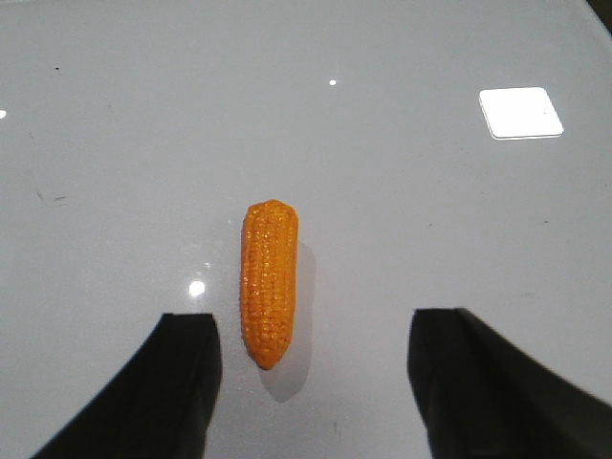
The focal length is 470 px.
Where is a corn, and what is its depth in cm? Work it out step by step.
Pixel: (271, 220)
Opposite edges: (265, 369), (271, 200)
Apparent span = sqrt((271 - 265)**2 + (369 - 200)**2) = 169 px
Actual span ~ 13.4 cm
Depth = focal length * actual span / apparent span = 470 * 13.4 / 169 = 37.3 cm
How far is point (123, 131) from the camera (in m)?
0.505
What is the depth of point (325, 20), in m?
0.615
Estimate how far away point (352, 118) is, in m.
0.501
